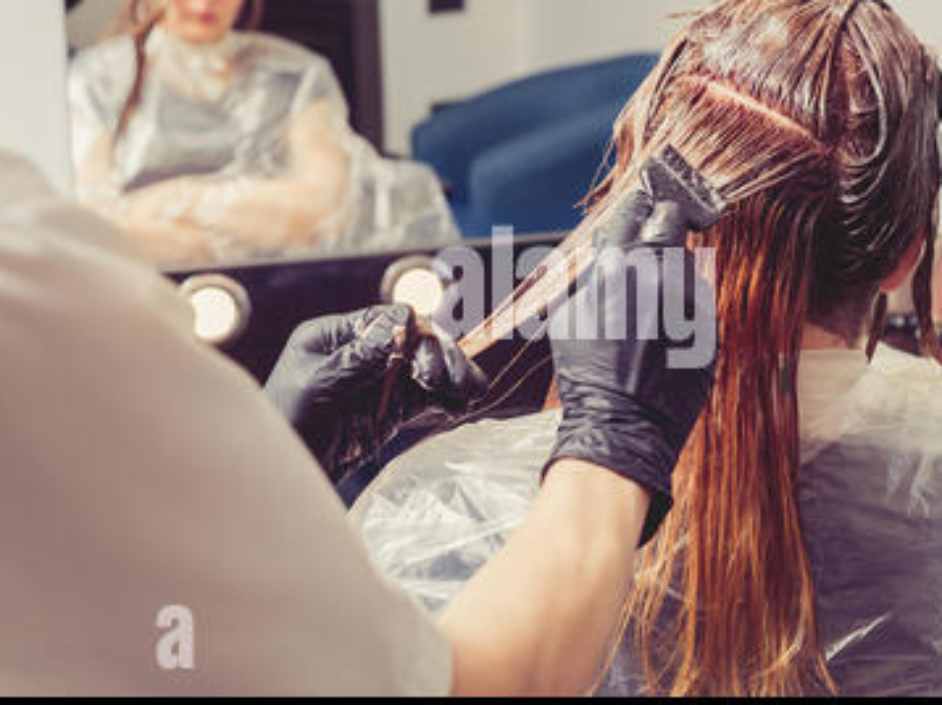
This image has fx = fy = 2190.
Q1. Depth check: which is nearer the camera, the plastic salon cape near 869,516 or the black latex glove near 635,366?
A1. The black latex glove

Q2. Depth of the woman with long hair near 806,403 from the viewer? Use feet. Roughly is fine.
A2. Approx. 5 feet

